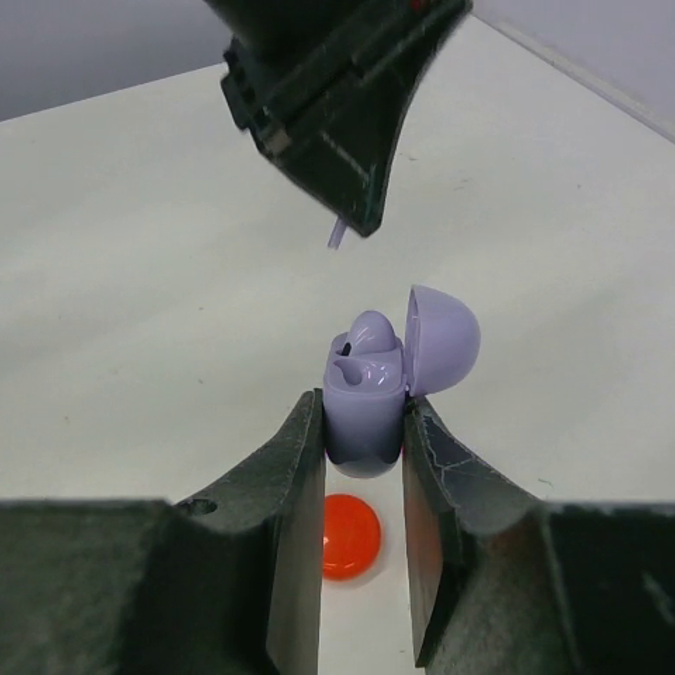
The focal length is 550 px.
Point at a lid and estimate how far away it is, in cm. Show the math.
Pixel: (440, 324)
Edge pixels: (442, 293), (442, 390)
Size in the image = 390 - 293 = 97 px
Real size ≈ 2.4 cm
Distance from the camera = focal length × real size / size in the image = 550 × 2.4 / 97 = 13.6 cm
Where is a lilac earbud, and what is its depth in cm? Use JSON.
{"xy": [371, 373], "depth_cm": 13.6}
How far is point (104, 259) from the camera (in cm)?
45.7
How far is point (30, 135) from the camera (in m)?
0.555
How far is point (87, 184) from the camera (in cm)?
51.2
